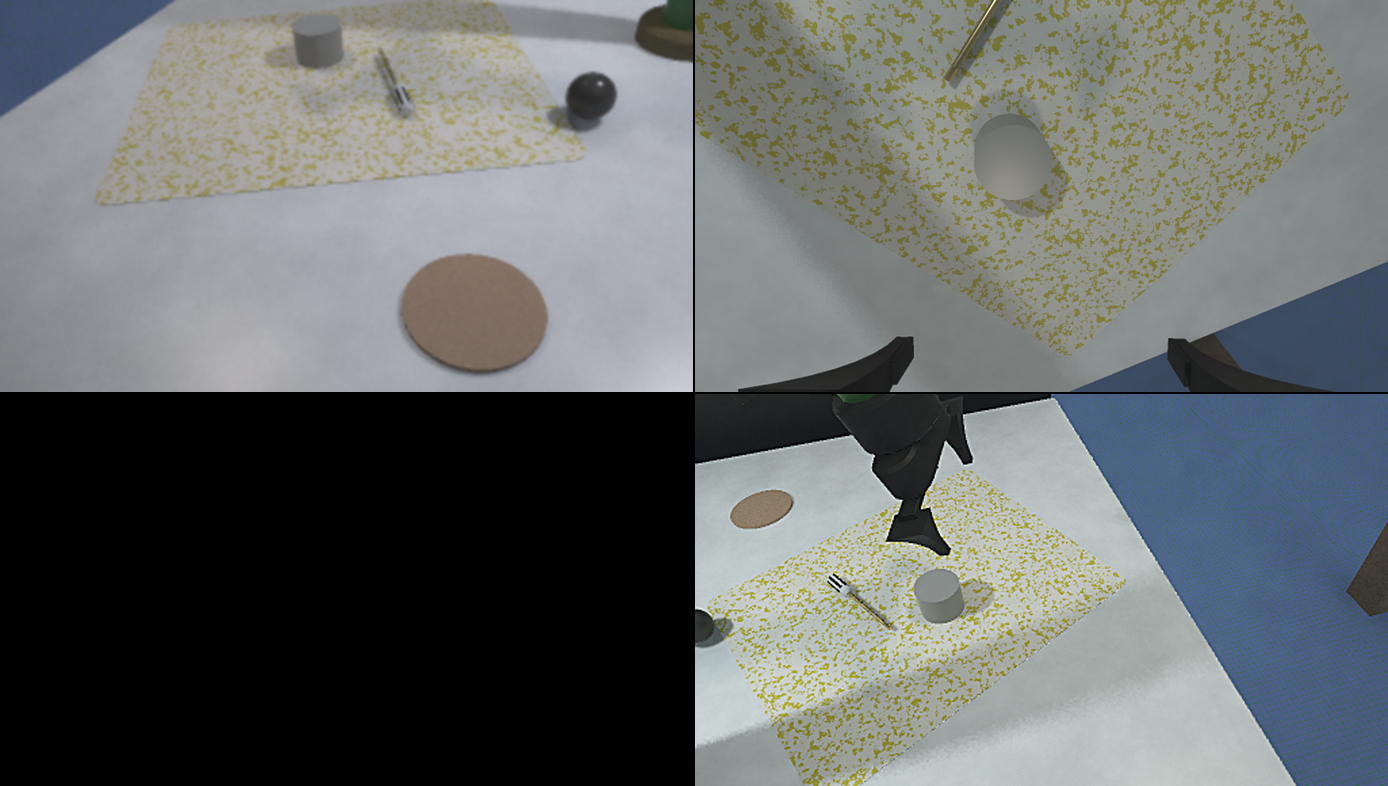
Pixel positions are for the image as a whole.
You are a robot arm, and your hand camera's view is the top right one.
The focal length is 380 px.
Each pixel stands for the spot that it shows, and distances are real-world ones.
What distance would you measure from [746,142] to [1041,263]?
0.229 meters

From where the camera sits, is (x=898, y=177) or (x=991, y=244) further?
(x=991, y=244)

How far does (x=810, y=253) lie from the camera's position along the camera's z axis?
11.38 inches

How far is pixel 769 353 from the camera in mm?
319

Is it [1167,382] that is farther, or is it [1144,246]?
[1167,382]

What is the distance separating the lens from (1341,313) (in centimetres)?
165.7

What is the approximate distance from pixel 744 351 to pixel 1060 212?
28.8cm

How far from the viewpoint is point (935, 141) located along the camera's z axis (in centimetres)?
26.9

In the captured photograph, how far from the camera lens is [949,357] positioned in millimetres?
349

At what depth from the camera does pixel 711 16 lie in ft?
0.727

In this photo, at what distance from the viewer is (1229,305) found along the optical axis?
1.239ft

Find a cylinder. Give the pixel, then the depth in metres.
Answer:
(1011, 157), 0.244 metres

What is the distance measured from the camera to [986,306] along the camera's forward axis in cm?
33.2

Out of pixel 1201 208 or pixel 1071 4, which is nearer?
pixel 1071 4

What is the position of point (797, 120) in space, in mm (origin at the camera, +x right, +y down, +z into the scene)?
(-162, -50, 250)

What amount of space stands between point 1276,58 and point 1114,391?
1655mm

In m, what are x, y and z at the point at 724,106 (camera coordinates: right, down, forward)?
(-0.202, -0.058, 0.240)

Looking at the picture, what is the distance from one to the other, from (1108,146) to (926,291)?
0.633 ft
